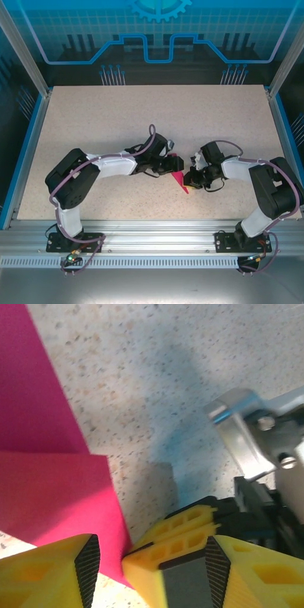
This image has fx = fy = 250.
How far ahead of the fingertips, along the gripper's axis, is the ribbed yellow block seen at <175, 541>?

3.3 centimeters.

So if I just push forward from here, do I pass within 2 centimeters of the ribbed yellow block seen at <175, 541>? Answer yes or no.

No.

